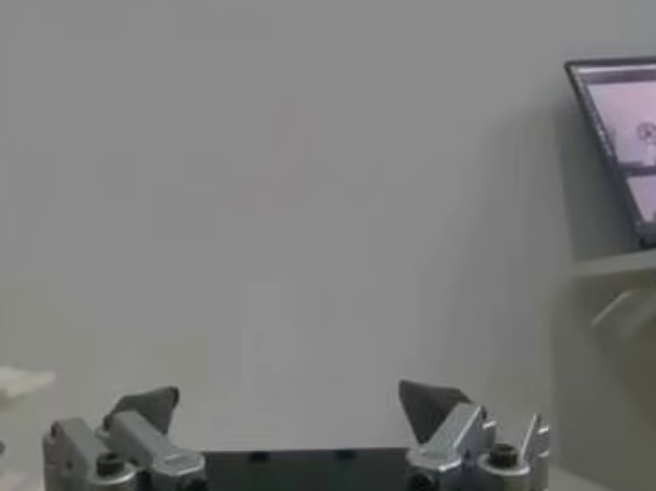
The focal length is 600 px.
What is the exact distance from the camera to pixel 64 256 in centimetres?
61.7

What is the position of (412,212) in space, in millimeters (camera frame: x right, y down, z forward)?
(94, -37, 701)

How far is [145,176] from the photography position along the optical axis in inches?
25.27

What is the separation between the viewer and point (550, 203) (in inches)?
29.17

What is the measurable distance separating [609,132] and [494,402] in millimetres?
331

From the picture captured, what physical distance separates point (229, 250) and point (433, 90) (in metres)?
0.307

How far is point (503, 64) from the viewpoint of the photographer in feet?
2.474

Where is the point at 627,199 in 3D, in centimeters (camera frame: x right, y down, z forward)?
(31.9, -4.8, 67.5)

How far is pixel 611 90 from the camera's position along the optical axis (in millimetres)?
738

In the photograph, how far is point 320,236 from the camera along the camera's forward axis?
2.212 feet

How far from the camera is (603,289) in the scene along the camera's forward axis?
682mm

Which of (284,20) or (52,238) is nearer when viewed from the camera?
(52,238)

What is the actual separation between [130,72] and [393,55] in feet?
0.992

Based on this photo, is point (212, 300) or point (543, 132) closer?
point (212, 300)

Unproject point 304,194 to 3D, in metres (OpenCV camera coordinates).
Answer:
(-0.028, -0.056, 0.676)

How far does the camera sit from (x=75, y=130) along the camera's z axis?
0.631 meters

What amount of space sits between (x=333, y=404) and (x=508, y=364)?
0.681ft

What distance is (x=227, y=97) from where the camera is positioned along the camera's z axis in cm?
67.0

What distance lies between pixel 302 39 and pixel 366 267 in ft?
0.890

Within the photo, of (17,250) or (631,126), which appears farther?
(631,126)
